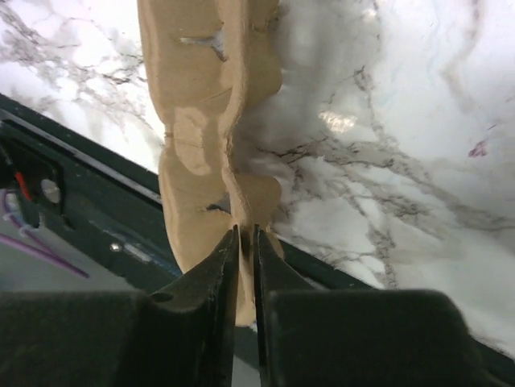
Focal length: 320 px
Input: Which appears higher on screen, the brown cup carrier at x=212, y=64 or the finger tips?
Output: In the image, the brown cup carrier at x=212, y=64 appears higher than the finger tips.
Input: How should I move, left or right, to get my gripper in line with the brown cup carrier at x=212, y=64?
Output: To grasp the brown cup carrier at x=212, y=64, the jaws have to slide left.
